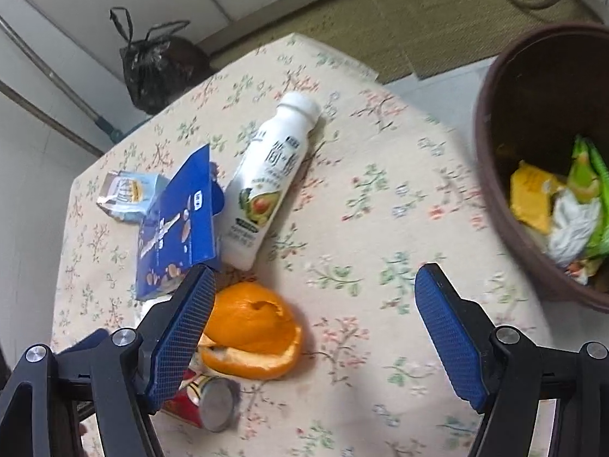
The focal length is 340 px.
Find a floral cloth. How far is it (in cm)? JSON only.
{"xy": [369, 424], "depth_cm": 19.8}
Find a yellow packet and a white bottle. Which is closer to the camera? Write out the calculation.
Yellow packet: pixel (533, 185), depth ≈ 35.4 cm
White bottle: pixel (273, 158), depth ≈ 27.6 cm
Comparison: 27.6 < 35.4
Closer to the camera: white bottle
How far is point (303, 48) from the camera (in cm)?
38.7
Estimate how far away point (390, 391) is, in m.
0.204
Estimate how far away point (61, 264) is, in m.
0.423
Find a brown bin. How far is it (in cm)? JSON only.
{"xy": [566, 79], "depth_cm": 27.3}
